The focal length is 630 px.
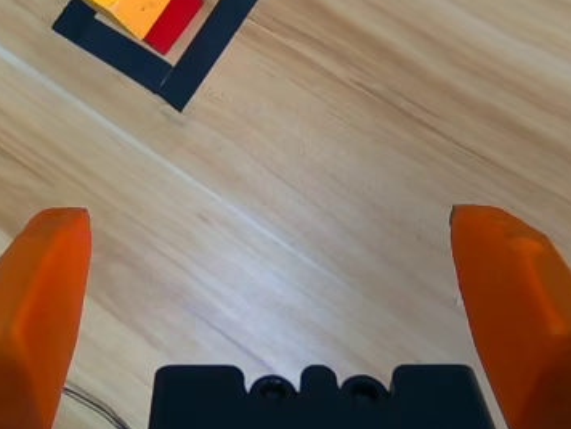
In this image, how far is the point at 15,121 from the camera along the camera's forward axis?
37.6 centimetres

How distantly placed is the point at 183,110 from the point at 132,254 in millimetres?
89

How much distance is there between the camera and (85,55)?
0.37 m

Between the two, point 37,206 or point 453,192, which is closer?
point 453,192

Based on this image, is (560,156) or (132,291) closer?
(560,156)

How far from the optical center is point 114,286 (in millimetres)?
362

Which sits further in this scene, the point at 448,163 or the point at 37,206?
the point at 37,206

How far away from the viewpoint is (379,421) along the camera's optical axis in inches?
3.17

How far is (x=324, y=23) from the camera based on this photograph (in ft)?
1.17

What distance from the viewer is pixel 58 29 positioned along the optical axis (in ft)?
1.23

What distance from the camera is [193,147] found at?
0.36m

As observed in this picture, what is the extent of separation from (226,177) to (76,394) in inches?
6.00

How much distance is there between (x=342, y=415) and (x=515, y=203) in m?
0.28

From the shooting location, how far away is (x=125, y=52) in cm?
37.0

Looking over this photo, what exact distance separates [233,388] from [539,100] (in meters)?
0.30

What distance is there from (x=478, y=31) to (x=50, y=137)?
0.26m

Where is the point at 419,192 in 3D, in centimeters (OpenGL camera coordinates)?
(7.2, 1.2, -34.5)

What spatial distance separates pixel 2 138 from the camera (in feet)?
1.23

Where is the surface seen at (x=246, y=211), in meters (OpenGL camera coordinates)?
(-0.022, 0.002, -0.355)

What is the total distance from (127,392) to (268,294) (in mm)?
99

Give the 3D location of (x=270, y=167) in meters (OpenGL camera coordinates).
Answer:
(-0.009, 0.026, -0.355)
